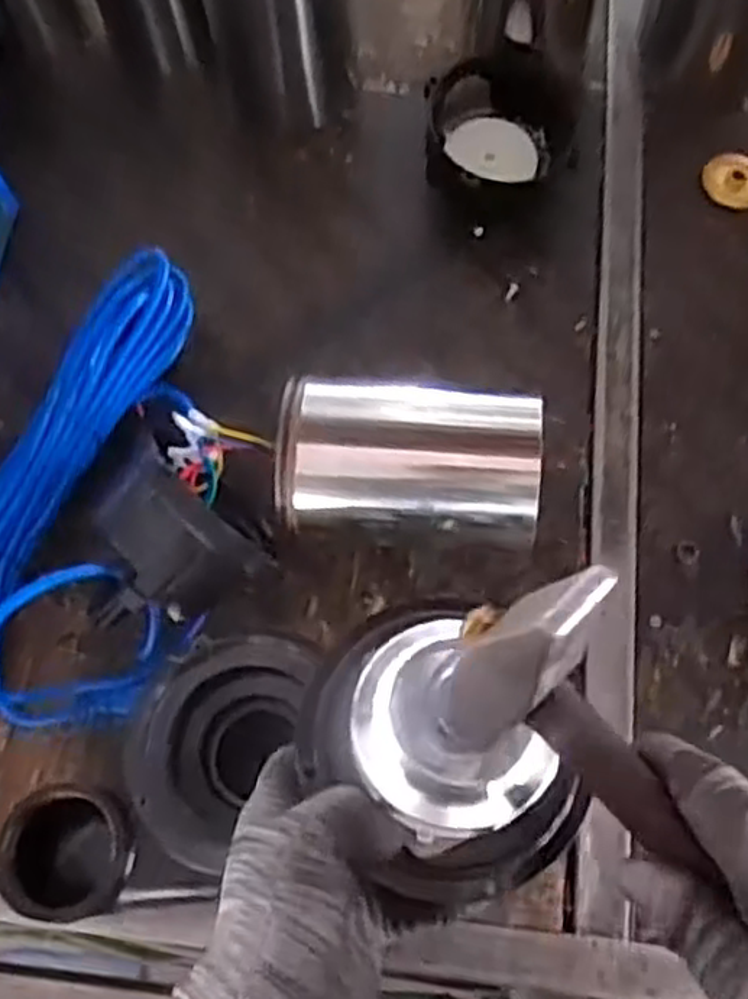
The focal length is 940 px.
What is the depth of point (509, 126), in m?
0.799
